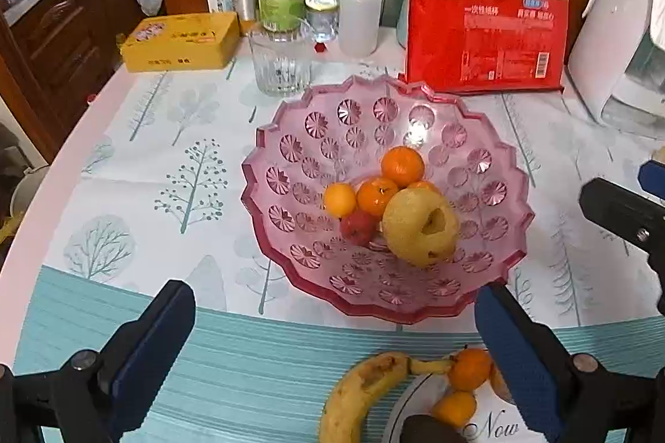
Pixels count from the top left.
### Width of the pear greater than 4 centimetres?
Yes.

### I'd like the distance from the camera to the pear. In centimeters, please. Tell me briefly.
Estimated at 29.7 centimetres.

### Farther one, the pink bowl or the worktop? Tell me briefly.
The worktop, by depth.

